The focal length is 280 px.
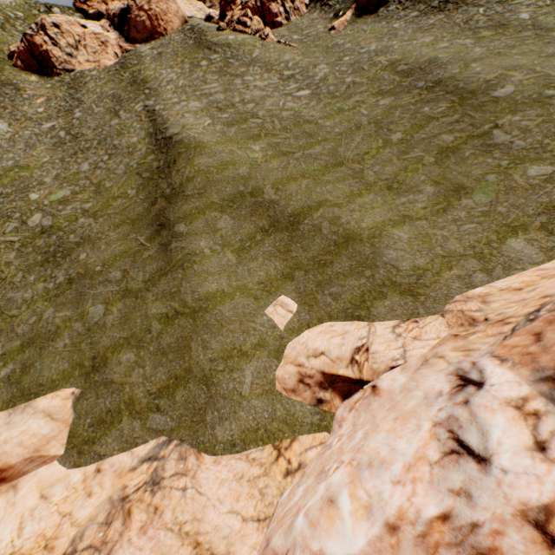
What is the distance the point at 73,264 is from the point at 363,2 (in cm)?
4177

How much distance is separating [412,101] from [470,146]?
22.4 ft

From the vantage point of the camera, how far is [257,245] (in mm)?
15289

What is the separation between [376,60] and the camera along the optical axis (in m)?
24.8

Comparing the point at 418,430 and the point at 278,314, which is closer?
the point at 418,430

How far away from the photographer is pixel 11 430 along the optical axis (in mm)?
11180

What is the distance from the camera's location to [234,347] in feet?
38.8

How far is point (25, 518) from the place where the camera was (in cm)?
950

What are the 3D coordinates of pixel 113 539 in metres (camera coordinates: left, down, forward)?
(4.53, 7.23, 7.65)

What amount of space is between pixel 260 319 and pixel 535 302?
939 centimetres

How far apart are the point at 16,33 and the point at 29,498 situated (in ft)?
226

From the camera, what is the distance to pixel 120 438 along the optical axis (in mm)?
11070

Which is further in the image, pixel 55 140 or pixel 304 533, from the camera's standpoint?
pixel 55 140

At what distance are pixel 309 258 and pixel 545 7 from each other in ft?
93.1

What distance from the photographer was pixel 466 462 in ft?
16.3

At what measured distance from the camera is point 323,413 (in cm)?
987

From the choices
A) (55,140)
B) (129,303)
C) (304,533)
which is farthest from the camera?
(55,140)

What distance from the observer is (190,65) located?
31.0 m

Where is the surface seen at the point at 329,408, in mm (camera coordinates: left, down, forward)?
(-1839, 4683, 9891)

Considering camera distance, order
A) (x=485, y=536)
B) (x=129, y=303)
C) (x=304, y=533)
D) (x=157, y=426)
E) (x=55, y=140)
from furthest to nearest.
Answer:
(x=55, y=140) > (x=129, y=303) > (x=157, y=426) > (x=304, y=533) > (x=485, y=536)

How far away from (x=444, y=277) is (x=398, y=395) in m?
5.79

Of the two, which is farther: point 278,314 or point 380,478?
point 278,314

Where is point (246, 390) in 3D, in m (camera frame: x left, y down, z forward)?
(1.19, 4.37, 10.73)
